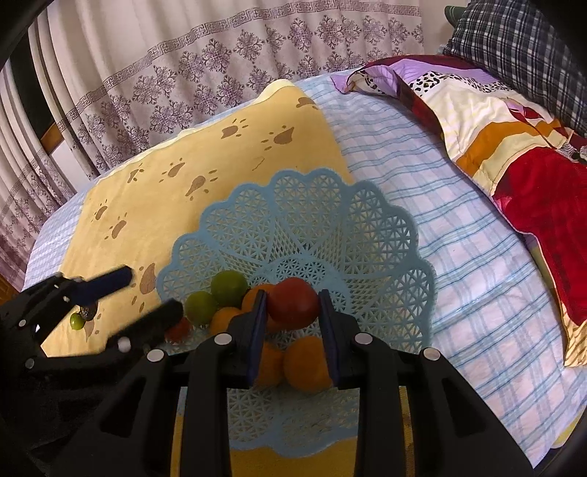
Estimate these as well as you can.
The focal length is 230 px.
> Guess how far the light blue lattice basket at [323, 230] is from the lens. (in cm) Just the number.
20.1
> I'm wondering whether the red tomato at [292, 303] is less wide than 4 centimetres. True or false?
true
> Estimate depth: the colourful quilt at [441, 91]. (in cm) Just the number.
20.8
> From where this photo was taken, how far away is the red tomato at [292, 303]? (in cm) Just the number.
10.9
